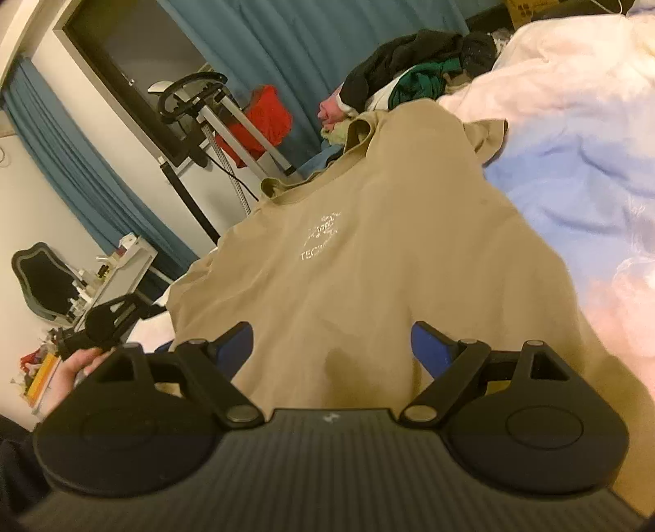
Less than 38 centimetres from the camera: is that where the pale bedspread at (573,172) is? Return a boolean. true
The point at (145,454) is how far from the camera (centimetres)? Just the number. 3.9
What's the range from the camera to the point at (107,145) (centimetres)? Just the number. 136.7
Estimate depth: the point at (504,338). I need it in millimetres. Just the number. 152
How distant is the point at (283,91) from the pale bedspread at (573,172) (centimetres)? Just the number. 130.2
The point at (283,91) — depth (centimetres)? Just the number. 122.3
